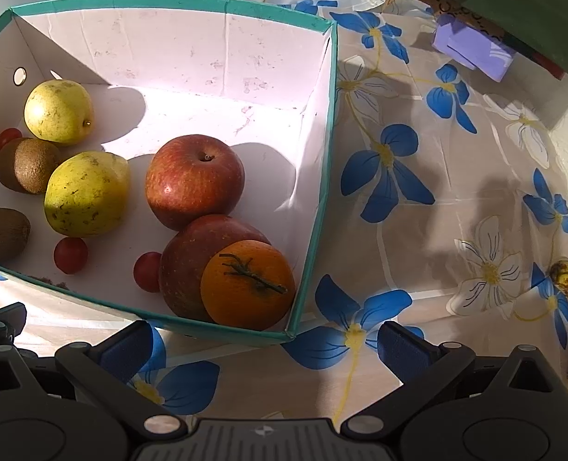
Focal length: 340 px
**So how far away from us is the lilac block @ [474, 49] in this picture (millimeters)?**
around 264 mm

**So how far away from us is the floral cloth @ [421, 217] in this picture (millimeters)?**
around 281 mm

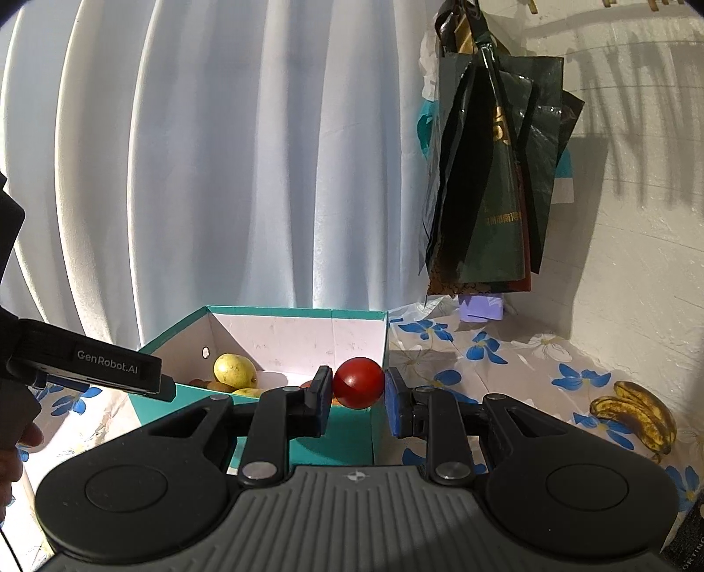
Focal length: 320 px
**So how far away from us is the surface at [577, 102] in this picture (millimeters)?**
around 319 mm

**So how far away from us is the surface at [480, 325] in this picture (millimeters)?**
around 624 mm

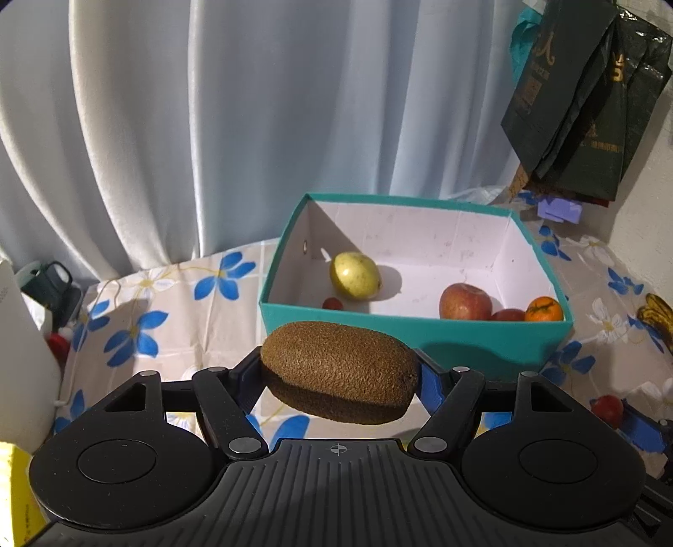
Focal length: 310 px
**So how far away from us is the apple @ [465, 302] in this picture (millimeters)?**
around 325 mm

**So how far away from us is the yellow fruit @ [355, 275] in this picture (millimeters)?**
around 367 mm

